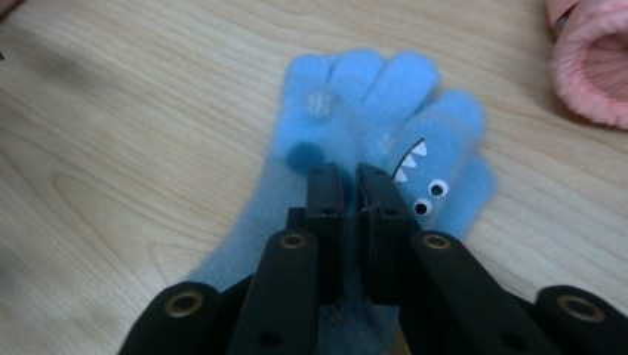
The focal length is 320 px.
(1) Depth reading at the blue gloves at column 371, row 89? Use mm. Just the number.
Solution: 108
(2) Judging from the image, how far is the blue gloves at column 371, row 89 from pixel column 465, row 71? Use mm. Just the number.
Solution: 62
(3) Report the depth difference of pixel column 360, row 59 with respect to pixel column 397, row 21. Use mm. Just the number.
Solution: -40
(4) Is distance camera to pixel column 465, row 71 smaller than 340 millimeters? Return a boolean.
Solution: True
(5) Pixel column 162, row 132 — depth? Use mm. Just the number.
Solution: 145
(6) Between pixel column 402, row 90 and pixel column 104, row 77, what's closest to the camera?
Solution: pixel column 402, row 90
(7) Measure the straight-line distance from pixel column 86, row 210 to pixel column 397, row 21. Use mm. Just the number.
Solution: 165
